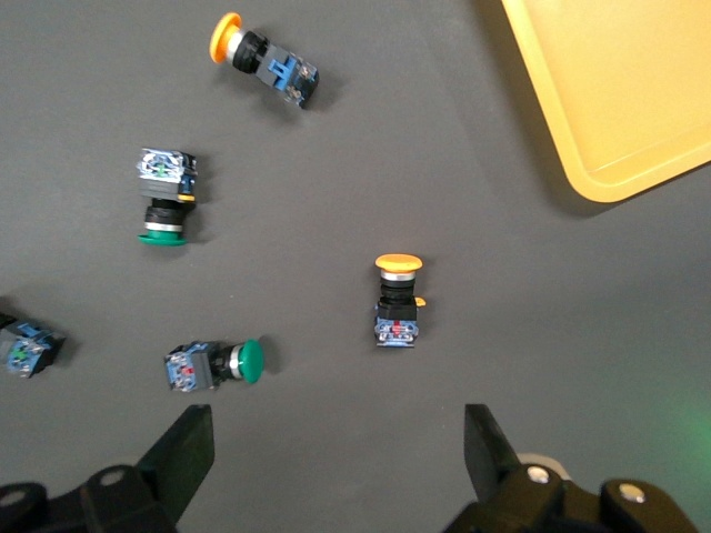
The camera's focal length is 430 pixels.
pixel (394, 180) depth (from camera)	36.9 cm
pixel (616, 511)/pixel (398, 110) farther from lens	pixel (398, 110)
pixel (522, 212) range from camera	37.1 cm
